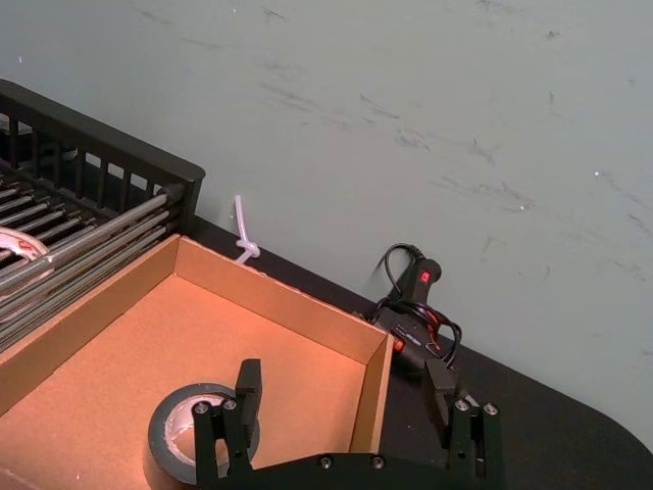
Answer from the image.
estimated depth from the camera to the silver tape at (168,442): 20.4 cm
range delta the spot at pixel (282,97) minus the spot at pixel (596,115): 5.9 cm
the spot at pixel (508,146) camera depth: 34.1 cm
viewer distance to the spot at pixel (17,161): 36.5 cm
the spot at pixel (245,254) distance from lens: 40.3 cm
